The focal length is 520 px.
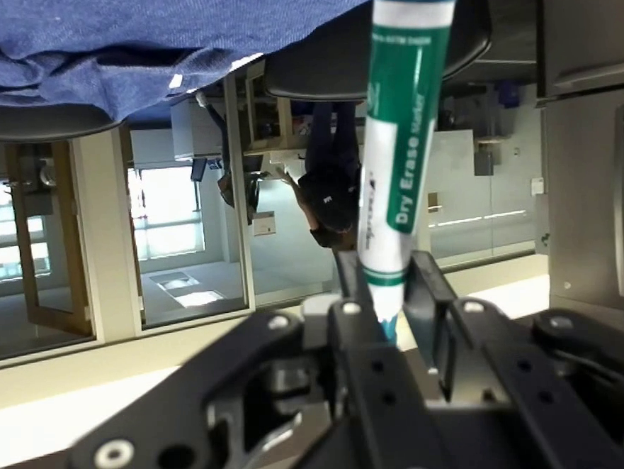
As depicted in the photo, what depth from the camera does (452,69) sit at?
0.861 metres

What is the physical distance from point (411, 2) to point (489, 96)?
21.275 ft

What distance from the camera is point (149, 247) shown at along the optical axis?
15.195 ft

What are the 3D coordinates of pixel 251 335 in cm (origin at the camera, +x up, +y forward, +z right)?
(-2.2, 11.5, -1.3)

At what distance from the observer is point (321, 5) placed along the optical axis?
640 millimetres

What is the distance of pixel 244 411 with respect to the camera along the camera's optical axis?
10.5cm

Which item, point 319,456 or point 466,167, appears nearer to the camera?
point 319,456

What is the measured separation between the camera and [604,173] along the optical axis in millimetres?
2800

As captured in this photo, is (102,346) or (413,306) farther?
(102,346)

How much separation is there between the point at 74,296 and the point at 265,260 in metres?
1.556

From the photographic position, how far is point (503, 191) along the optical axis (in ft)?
19.990

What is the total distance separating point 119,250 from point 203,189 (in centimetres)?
153.0

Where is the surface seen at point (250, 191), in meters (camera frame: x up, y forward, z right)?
(0.352, 4.265, -0.512)

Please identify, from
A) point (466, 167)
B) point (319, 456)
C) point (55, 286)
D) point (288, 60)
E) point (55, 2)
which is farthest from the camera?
point (466, 167)

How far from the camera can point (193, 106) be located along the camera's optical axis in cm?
487.8

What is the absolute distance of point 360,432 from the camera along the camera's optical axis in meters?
0.083

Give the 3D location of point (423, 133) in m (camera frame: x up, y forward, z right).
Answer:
(0.026, 0.135, 0.028)

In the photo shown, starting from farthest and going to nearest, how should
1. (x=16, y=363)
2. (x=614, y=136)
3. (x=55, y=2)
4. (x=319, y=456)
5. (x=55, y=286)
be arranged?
1. (x=55, y=286)
2. (x=16, y=363)
3. (x=614, y=136)
4. (x=55, y=2)
5. (x=319, y=456)

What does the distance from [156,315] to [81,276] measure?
600 millimetres

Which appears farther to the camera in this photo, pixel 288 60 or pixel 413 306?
pixel 288 60

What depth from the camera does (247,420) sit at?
0.116 m

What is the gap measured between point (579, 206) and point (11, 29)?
3022 mm

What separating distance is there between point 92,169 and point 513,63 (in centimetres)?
420.1
